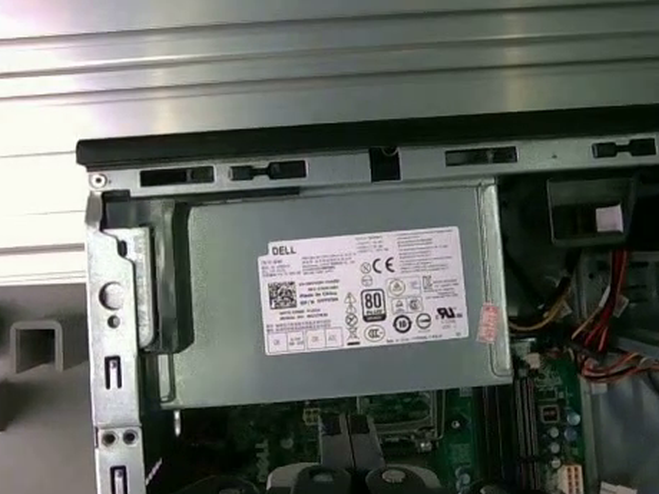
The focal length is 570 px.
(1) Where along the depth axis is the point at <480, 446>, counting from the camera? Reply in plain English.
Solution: Approximately 35.9 cm.
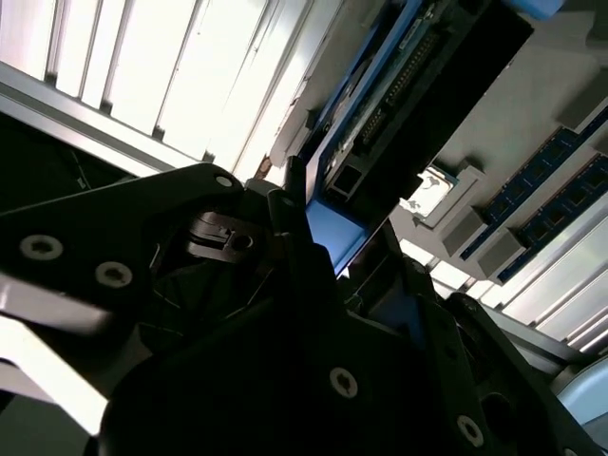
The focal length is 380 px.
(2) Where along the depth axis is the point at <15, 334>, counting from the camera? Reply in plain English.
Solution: Approximately 6.3 cm.
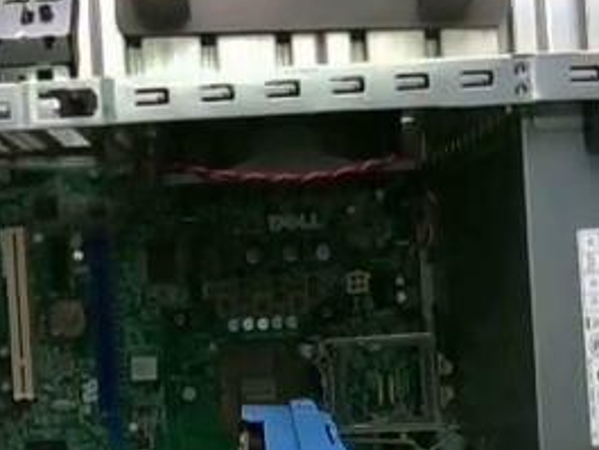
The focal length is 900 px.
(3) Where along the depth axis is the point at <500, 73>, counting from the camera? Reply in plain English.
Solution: Approximately 31.0 cm.
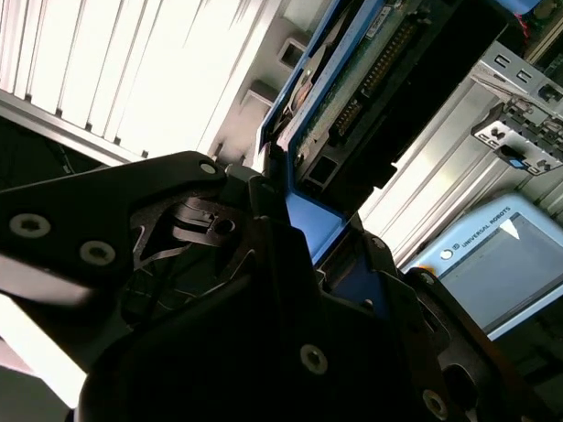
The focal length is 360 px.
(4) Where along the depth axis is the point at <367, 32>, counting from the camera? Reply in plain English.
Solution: Approximately 13.1 cm.
